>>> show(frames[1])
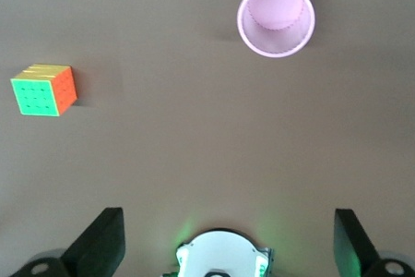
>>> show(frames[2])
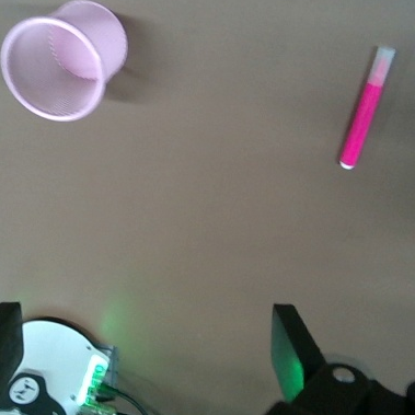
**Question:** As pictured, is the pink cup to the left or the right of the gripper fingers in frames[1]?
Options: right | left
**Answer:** right

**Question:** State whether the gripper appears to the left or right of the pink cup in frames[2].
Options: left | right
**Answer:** right

